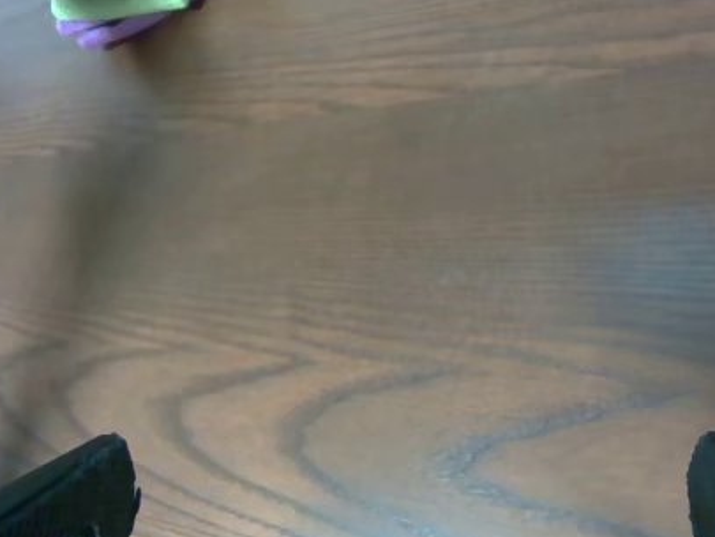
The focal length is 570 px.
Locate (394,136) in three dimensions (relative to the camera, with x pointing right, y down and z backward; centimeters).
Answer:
(2.5, -8.6, -37.4)

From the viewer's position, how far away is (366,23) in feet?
1.43

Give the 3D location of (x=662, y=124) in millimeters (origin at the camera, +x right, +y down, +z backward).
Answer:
(161, -76, -288)

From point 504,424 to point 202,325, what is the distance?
213 millimetres

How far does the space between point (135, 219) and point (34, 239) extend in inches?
4.86

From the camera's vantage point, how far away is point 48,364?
0.45 metres

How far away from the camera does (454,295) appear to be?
307 millimetres

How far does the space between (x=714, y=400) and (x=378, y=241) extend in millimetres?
194

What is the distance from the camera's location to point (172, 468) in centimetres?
35.2

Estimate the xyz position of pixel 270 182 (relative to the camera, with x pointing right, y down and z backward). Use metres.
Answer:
(-0.060, -0.061, -0.413)

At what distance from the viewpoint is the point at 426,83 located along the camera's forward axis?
38.0 cm

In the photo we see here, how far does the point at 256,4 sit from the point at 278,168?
0.19 meters

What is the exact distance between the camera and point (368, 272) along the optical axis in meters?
0.34

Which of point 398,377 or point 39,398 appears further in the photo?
point 39,398

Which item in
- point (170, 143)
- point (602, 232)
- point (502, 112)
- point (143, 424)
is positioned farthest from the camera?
point (170, 143)

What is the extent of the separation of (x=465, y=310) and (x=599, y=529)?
0.12m

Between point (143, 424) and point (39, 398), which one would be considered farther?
point (39, 398)

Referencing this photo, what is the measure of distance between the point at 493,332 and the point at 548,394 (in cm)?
4.2

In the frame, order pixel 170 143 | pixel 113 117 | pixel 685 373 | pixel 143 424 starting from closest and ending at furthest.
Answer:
pixel 685 373
pixel 143 424
pixel 170 143
pixel 113 117

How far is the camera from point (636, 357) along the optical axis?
25.0cm

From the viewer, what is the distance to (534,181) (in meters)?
0.31

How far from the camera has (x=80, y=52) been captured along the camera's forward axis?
0.64 metres
